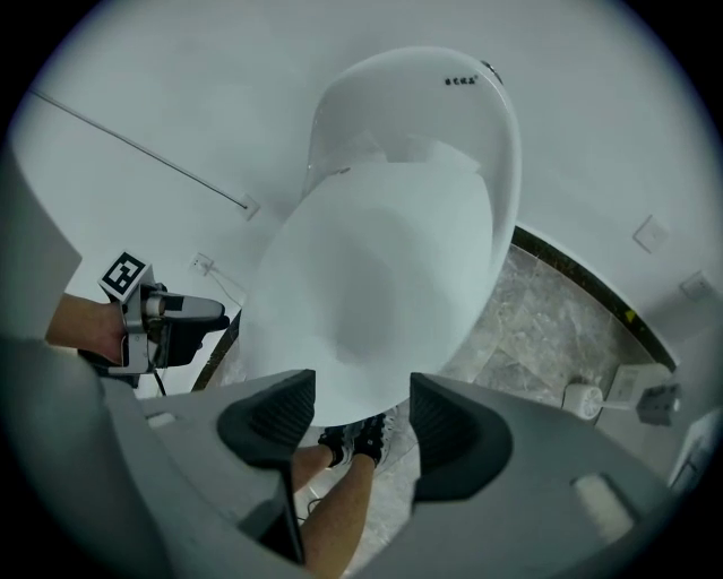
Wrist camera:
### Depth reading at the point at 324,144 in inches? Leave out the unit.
12.1

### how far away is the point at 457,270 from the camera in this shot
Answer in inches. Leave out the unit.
6.7

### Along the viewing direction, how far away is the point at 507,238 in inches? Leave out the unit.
6.6

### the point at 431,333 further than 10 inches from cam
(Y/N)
N

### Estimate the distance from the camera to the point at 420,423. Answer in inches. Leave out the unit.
3.0

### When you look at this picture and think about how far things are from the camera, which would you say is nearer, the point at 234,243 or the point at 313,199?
point at 313,199

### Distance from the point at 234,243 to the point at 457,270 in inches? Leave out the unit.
36.6

